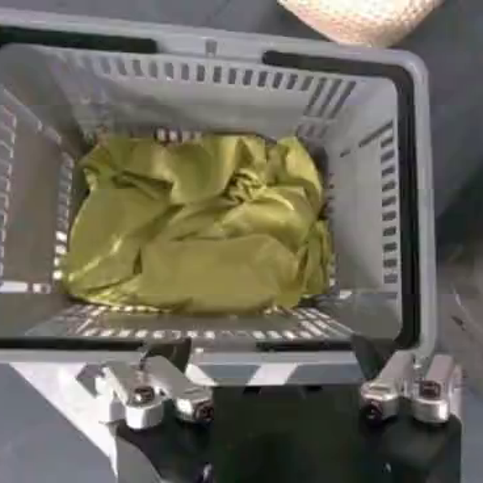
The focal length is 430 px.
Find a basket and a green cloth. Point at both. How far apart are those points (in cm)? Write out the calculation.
Basket: pixel (64, 78), depth ~ 43.2 cm
Green cloth: pixel (198, 236), depth ~ 51.3 cm
Offset in the image plane ~ 20.0 cm
Depth offset = 51.3 - 43.2 = 8.1 cm
Straight-line distance = sqrt(offset in the image plane**2 + depth offset**2) = sqrt(20.0**2 + 8.1**2) = 21.6 cm
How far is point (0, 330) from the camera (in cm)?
37.5
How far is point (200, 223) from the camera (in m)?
0.518
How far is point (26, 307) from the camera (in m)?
0.424
